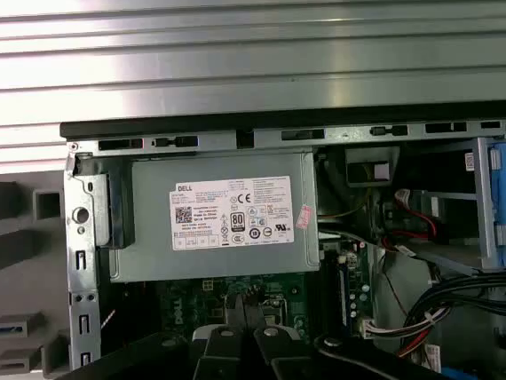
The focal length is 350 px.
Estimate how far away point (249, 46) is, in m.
0.386
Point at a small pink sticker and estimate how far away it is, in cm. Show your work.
Location: (304, 219)
Opposite edges: (300, 229), (308, 206)
Size in the image = sqrt((308 - 300)^2 + (229 - 206)^2) = 24 px
Physical size ≈ 1.5 cm
Distance = focal length * physical size / size in the image = 350 * 1.5 / 24 = 21.9 cm
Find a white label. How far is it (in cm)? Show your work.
Location: (238, 211)
Opposite edges: (170, 217), (291, 208)
Size in the image = sqrt((291 - 170)^2 + (217 - 208)^2) = 121 px
Physical size ≈ 7.7 cm
Distance = focal length * physical size / size in the image = 350 * 7.7 / 121 = 22.3 cm
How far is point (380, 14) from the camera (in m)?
0.389
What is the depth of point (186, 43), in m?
0.385
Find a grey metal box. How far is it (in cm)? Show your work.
Location: (149, 259)
Opposite edges: (208, 156), (216, 276)
Size in the image = sqrt((216 - 208)^2 + (276 - 156)^2) = 120 px
Physical size ≈ 7.7 cm
Distance = focal length * physical size / size in the image = 350 * 7.7 / 120 = 22.5 cm
